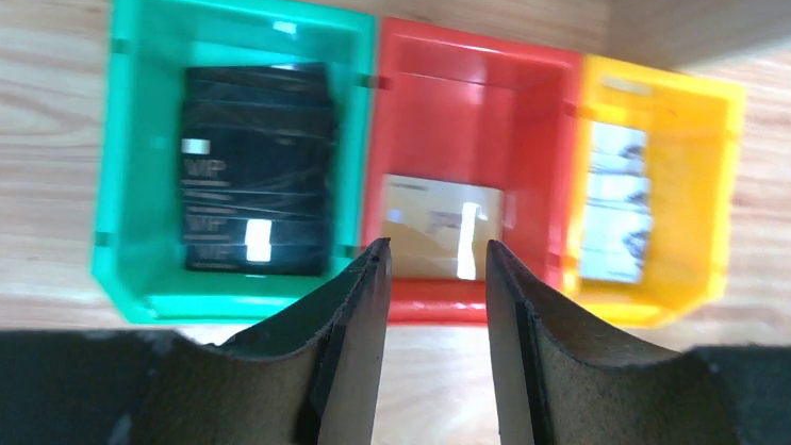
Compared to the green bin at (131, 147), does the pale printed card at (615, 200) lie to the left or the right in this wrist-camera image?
right
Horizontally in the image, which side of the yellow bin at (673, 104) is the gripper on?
left
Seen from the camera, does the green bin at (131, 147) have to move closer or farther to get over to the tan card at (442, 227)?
farther
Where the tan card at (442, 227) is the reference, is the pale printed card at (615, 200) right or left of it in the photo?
right
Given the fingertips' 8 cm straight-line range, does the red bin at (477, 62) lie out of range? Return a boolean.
true
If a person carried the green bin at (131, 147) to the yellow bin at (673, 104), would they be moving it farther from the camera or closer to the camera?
farther
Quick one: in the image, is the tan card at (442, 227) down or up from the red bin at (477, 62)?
down
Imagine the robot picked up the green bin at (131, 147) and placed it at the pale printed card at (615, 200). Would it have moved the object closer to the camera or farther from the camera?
farther
